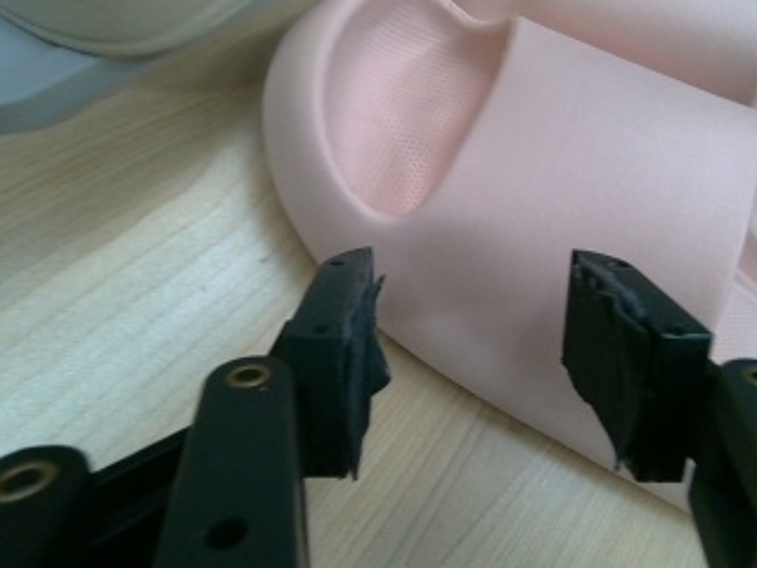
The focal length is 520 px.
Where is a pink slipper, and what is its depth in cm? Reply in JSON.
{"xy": [481, 147], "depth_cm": 13.0}
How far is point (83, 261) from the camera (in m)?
0.138
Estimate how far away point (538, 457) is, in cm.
17.0
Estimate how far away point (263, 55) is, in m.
0.180
